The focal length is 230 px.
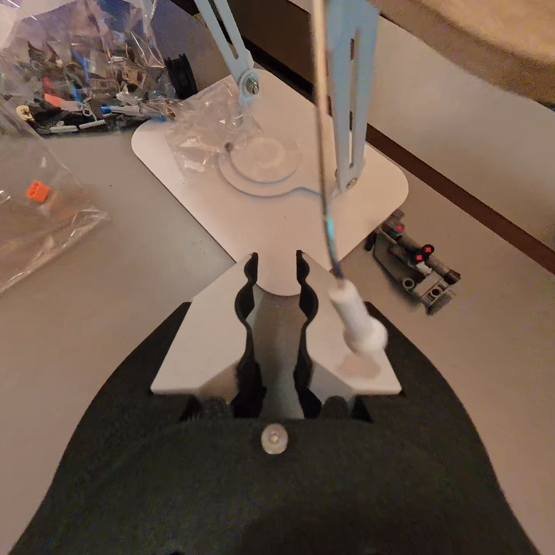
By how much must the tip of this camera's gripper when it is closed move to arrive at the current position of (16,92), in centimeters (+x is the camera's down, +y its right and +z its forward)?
(-15.6, -24.1, 6.2)

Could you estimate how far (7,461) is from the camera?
0.140 metres

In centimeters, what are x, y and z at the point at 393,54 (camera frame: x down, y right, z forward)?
(-26.1, 13.6, 27.3)

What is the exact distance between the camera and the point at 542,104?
0.250 meters

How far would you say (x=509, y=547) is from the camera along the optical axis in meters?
0.039

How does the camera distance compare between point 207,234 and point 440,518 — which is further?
point 207,234

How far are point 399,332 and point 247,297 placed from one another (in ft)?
0.200

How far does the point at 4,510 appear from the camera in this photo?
5.20 inches

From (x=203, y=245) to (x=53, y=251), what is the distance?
11.7 centimetres

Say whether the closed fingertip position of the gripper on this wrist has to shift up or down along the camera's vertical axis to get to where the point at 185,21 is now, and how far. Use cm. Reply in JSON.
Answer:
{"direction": "up", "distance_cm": 30.1}

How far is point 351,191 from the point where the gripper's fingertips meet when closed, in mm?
102

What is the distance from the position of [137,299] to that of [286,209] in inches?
5.36

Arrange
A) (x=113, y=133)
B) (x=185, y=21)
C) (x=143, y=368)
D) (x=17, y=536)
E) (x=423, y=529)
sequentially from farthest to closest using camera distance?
(x=185, y=21), (x=113, y=133), (x=17, y=536), (x=143, y=368), (x=423, y=529)

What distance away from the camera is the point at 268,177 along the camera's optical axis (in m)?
0.200

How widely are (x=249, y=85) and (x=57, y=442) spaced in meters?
0.308

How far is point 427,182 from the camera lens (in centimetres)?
21.4

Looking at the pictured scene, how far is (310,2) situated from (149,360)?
0.461 metres

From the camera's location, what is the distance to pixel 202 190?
20.2 centimetres

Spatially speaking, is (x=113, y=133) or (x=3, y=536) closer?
(x=3, y=536)

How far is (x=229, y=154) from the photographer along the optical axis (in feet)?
0.686

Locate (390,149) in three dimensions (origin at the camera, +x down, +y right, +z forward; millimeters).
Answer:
(-124, 109, 226)

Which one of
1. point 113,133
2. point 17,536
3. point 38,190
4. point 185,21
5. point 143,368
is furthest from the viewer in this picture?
point 185,21

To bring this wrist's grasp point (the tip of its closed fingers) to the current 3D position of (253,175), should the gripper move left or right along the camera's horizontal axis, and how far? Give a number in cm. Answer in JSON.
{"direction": "left", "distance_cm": 2.1}

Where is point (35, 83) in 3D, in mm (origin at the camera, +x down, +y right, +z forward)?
(-178, -223, 215)

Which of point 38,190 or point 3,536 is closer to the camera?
point 3,536

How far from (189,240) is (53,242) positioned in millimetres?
107

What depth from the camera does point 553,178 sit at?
216 mm
